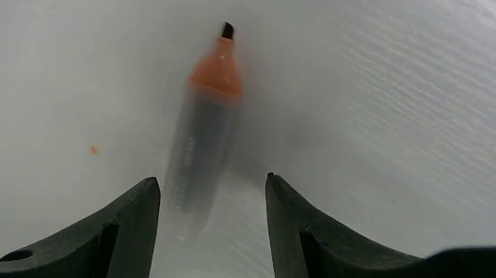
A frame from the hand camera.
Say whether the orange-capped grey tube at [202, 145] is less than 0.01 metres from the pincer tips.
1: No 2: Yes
1
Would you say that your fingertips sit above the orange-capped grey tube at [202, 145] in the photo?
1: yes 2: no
2
